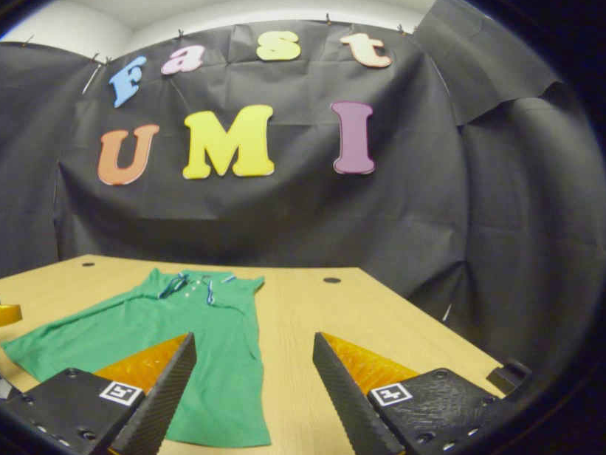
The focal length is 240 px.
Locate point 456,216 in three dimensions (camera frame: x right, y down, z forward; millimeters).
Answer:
(598, -49, 767)

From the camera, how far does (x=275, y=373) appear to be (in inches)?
10.06

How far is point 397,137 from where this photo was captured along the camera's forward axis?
2.561 ft

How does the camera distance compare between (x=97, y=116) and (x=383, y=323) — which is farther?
(x=97, y=116)

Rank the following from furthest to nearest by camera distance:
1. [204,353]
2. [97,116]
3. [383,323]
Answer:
[97,116]
[383,323]
[204,353]

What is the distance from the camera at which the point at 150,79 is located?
0.76 metres

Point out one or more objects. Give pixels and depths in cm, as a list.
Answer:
- shirt [215,348]: 29.1 cm

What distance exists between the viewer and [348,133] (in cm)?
78.5

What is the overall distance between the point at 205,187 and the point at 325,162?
0.45 meters

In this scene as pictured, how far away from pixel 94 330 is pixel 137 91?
1195mm

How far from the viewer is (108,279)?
1.528 ft

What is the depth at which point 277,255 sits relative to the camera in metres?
0.85

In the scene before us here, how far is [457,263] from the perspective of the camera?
72.6cm

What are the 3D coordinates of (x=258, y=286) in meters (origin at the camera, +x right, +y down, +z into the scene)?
(-0.109, 0.169, 0.575)

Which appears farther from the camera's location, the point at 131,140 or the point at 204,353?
the point at 131,140

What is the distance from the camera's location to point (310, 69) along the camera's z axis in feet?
2.58

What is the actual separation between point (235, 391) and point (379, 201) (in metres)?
0.77

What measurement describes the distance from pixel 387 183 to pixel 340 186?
0.578 ft
